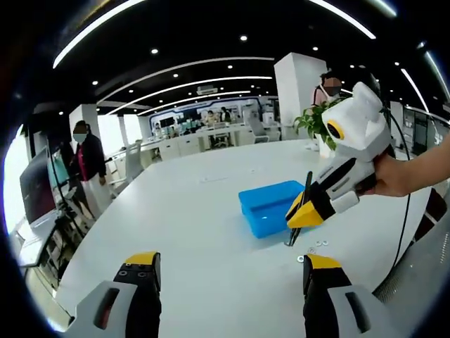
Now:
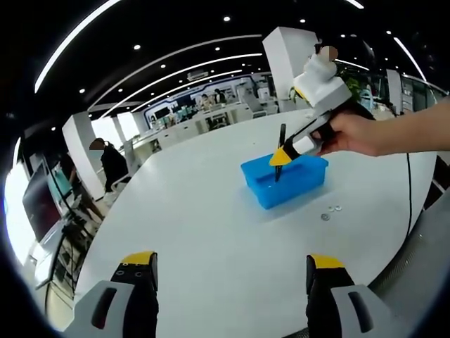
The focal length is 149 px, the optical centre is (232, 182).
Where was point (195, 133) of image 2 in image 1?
[196, 149]
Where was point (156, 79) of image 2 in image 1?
[167, 87]
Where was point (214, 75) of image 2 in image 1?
[223, 93]
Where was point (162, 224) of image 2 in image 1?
[156, 237]
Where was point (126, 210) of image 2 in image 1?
[120, 216]
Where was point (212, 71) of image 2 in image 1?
[222, 88]
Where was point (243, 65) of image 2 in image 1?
[252, 86]
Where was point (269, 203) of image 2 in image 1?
[261, 233]
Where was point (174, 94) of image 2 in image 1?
[182, 105]
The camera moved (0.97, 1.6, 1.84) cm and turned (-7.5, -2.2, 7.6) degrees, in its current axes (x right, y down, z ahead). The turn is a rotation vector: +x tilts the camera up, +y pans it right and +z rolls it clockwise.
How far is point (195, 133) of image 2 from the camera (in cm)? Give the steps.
Same point in image 1: (196, 149)
Lens distortion: small
Without the rotation = (196, 149) rotated by (7.5, 2.2, -7.6) degrees = (195, 133)
Shift in x = 195 − 195 = 0 px, too small to triangulate
Estimated depth ≈ 246.3 cm
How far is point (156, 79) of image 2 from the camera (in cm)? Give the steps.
Same point in image 1: (167, 87)
Lens distortion: too large to triangulate
Estimated depth ≈ 329.0 cm
